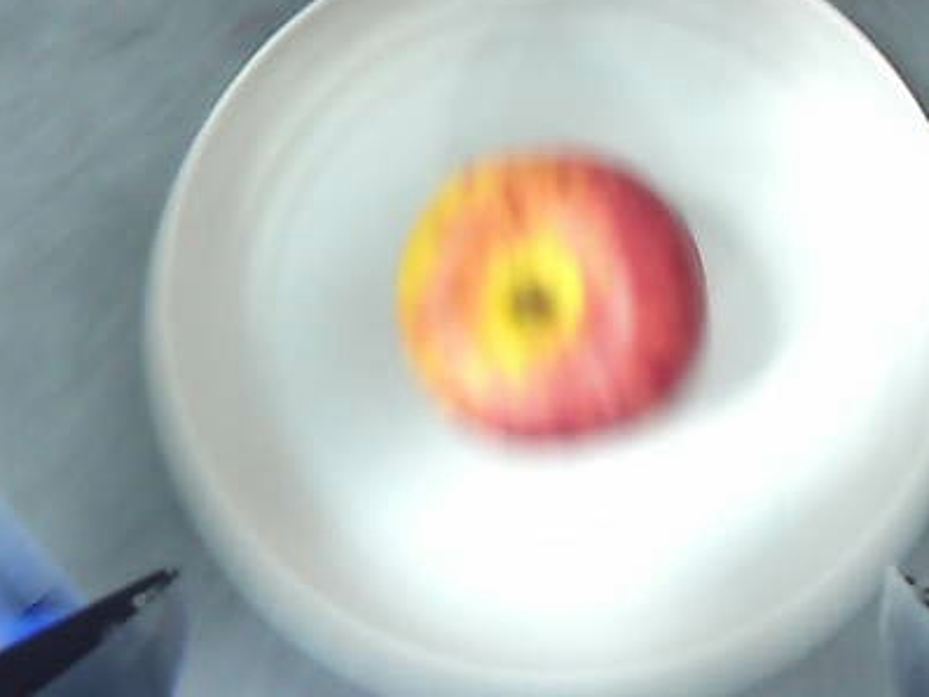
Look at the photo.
Quick check: the apple wider than 3 centimetres? Return a boolean.
true
